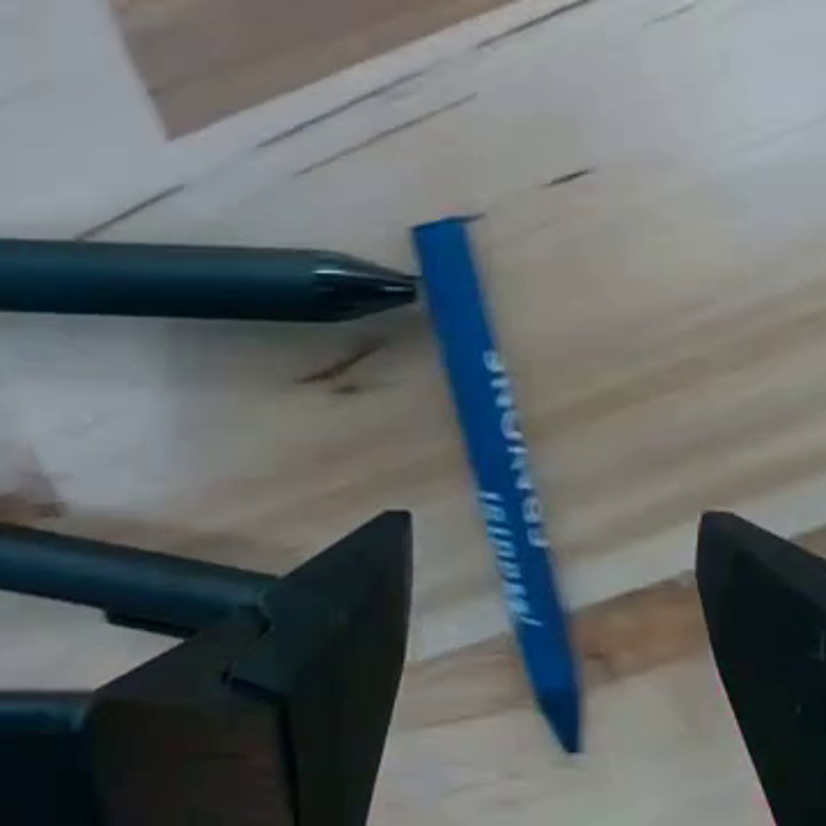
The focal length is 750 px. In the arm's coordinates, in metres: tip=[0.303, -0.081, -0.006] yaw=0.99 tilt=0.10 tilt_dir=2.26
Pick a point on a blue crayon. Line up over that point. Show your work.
Blue crayon: at (501, 485)
Where the gripper would land: (563, 527)
Error right in the picture ≈ -0.010 m
Error up in the picture ≈ 0.009 m
Picture right, in the arm's axes = (cos(yaw), sin(yaw)) = (cos(0.99), sin(0.99)) = (0.549, 0.836)
Picture up, in the arm's axes = (-sin(yaw), cos(yaw)) = (-0.836, 0.549)
Move = error right * picture right + error up * picture up = -0.010 * (0.549, 0.836) + 0.009 * (-0.836, 0.549) = (-0.013, -0.003) m
New position = tip + move = (0.303, -0.081) + (-0.013, -0.003) = (0.290, -0.084) m
Distance to move = sqrt((-0.013)^2 + (-0.003)^2) = 0.013 m
Lined up before the move (within 0.02 m)? 0.013 < 0.02, so yes
